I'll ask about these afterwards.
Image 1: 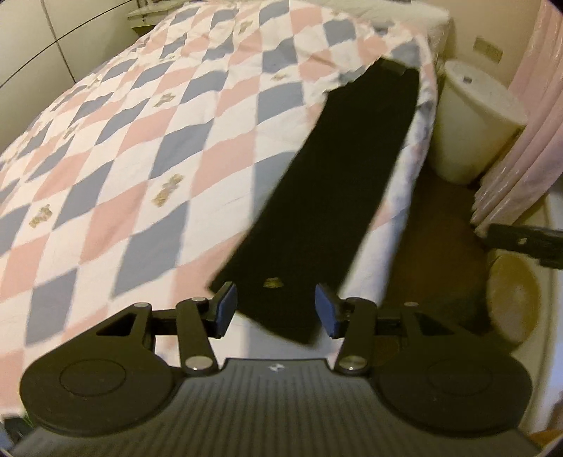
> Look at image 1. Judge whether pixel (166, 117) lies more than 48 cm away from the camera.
Yes.
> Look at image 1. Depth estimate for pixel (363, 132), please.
About 54.6 cm from the camera.
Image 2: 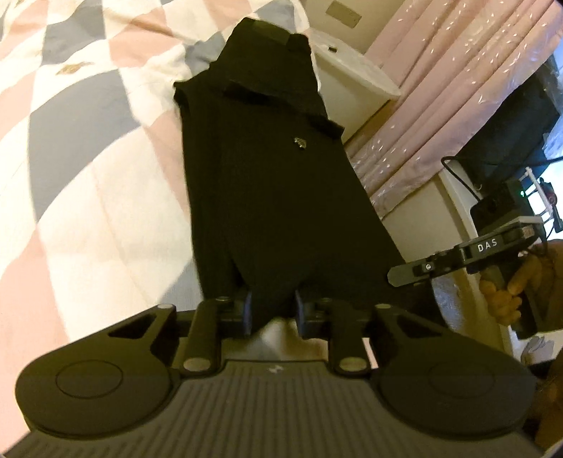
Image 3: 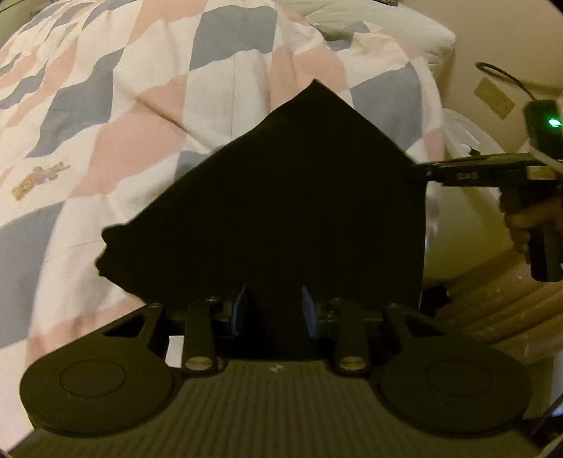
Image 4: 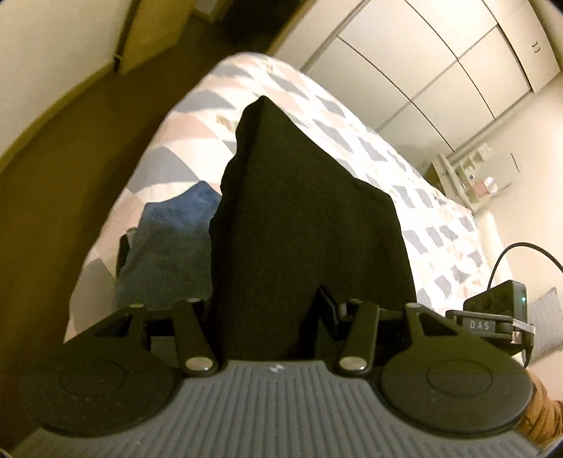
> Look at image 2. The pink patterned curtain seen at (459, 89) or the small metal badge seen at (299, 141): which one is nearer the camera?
The small metal badge is closest.
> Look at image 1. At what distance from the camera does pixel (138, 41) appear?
102.8 cm or so.
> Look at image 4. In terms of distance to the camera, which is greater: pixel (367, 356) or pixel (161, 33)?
Pixel (161, 33) is further away.
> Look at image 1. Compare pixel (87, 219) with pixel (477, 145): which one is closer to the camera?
Looks like pixel (87, 219).
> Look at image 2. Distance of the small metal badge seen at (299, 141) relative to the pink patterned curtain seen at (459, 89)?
About 73.8 cm apart.
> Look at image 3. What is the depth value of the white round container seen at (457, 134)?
56.0 cm.
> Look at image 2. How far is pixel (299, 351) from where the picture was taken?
Roughly 16.3 cm from the viewpoint.
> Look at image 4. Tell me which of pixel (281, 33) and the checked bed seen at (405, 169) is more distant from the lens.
Pixel (281, 33) is farther.
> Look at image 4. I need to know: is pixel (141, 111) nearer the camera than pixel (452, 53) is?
Yes.
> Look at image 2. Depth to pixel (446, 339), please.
It's about 6.2 cm away.
